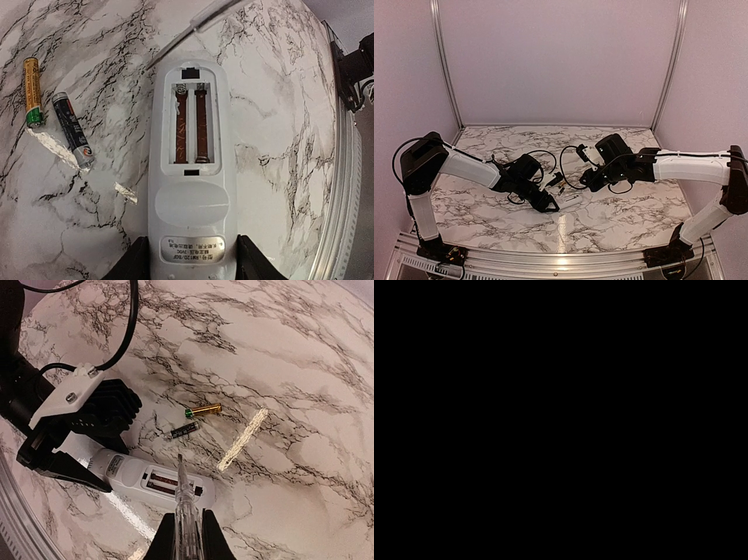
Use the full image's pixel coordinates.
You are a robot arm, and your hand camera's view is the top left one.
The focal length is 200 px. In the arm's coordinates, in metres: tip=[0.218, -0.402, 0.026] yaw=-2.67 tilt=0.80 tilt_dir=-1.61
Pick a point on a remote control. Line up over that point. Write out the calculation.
Remote control: pixel (190, 192)
Where the gripper would land: (192, 246)
Error right in the image ≈ -0.007 m
Error up in the image ≈ 0.028 m
Image right, in the arm's axes = (cos(yaw), sin(yaw)) = (cos(-2.67), sin(-2.67)) = (-0.891, -0.454)
Image up, in the arm's axes = (-sin(yaw), cos(yaw)) = (0.454, -0.891)
Move = error right × image right + error up × image up = -0.007 × (-0.891, -0.454) + 0.028 × (0.454, -0.891) = (0.019, -0.022) m
New position = tip + move = (0.218, -0.402) + (0.019, -0.022) = (0.237, -0.424) m
Length of the move = √(0.019² + (-0.022)²) = 0.029 m
Lined up already (within 0.02 m)? 0.029 ≥ 0.02, so no
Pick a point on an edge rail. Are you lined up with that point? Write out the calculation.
Edge rail: pixel (345, 192)
Where the gripper would land: (192, 246)
Error right in the image ≈ 0.256 m
Error up in the image ≈ 0.012 m
Image right, in the arm's axes = (cos(yaw), sin(yaw)) = (cos(-2.67), sin(-2.67)) = (-0.891, -0.454)
Image up, in the arm's axes = (-sin(yaw), cos(yaw)) = (0.454, -0.891)
Move = error right × image right + error up × image up = 0.256 × (-0.891, -0.454) + 0.012 × (0.454, -0.891) = (-0.223, -0.127) m
New position = tip + move = (0.218, -0.402) + (-0.223, -0.127) = (-0.005, -0.529) m
Length of the move = √((-0.223)² + (-0.127)²) = 0.257 m
Lined up (within 0.02 m)? 0.257 ≥ 0.02, so no
